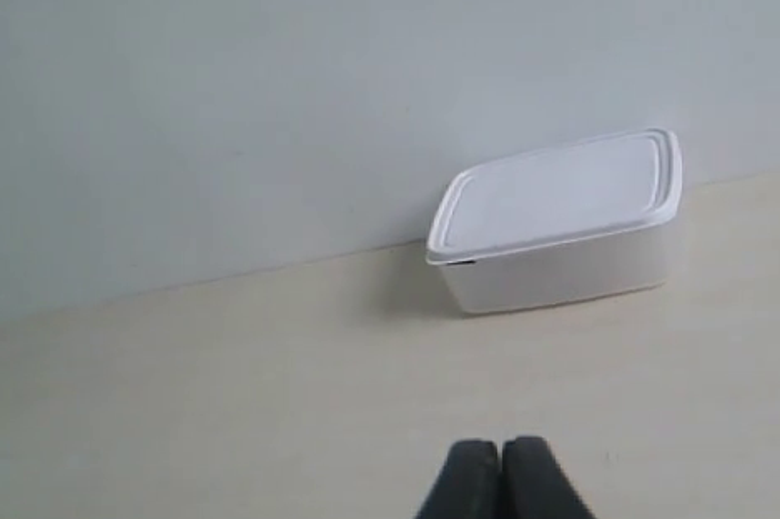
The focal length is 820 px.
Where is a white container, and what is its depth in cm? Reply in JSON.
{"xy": [559, 223], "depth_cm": 57.4}
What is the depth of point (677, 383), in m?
0.51
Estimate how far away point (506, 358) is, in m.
0.58
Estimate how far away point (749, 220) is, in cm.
61.3
